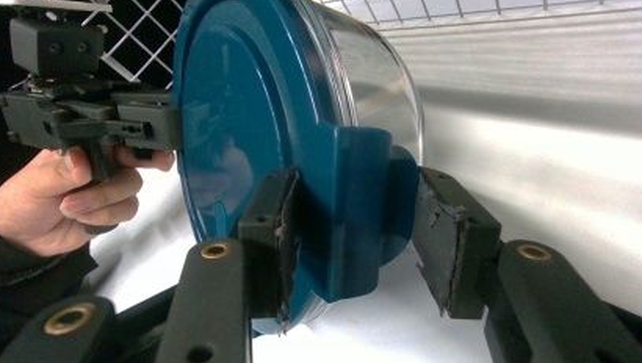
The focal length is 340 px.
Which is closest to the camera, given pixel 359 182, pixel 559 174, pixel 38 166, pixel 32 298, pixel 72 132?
pixel 359 182

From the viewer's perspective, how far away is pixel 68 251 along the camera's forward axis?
0.275 m

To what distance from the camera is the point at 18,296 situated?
284 millimetres

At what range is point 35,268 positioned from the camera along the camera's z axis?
0.908 ft

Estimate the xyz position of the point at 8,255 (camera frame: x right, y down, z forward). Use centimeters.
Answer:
(-23.9, 5.7, 25.9)

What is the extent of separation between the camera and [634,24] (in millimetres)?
157

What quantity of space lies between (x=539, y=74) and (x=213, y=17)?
6.25 inches

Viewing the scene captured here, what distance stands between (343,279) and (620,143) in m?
0.127

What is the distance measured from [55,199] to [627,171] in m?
0.323

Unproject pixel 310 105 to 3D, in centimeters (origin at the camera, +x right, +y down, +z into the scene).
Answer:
(-0.3, -2.0, 8.7)

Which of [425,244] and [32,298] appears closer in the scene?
[425,244]

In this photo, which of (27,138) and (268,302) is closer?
(268,302)

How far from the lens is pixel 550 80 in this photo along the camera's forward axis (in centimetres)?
16.5

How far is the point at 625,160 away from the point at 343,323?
139 mm

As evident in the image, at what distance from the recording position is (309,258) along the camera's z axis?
0.309 feet

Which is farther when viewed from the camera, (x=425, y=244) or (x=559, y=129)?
(x=559, y=129)

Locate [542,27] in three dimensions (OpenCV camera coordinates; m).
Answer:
(0.122, -0.085, 0.186)

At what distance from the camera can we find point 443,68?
21.1 centimetres

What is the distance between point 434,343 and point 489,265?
0.091 metres

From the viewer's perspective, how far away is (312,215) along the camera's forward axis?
0.091 meters

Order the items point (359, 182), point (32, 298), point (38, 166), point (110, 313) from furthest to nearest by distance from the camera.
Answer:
point (32, 298) → point (38, 166) → point (359, 182) → point (110, 313)

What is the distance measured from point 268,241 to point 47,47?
235 millimetres

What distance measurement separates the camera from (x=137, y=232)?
354mm
